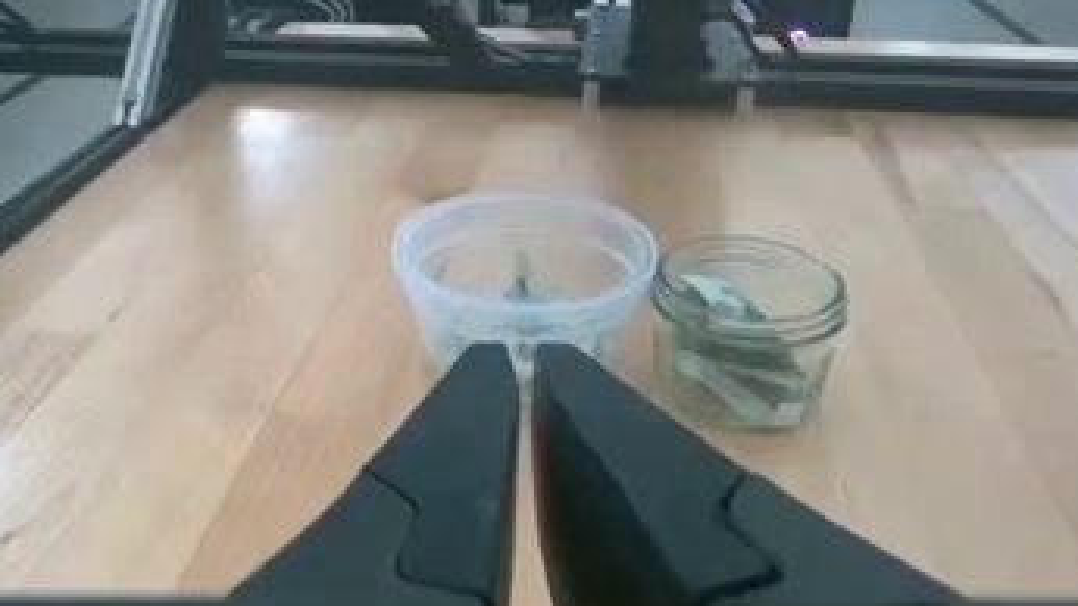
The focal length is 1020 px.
How much jaw opening does the jar require?
approximately 6.4 centimetres
